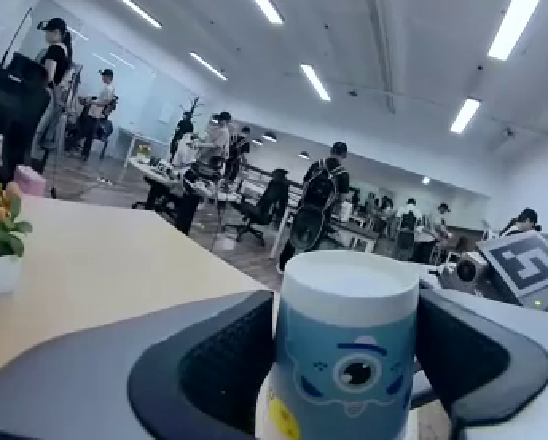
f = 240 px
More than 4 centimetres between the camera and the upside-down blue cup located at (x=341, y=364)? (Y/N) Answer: Y
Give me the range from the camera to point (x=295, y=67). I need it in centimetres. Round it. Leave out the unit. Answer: 467
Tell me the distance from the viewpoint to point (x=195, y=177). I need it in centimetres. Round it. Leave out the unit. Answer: 173
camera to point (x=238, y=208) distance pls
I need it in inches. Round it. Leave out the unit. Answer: 145
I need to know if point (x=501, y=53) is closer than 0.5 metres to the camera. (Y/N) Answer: N
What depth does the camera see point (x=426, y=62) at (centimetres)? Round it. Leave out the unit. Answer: 261
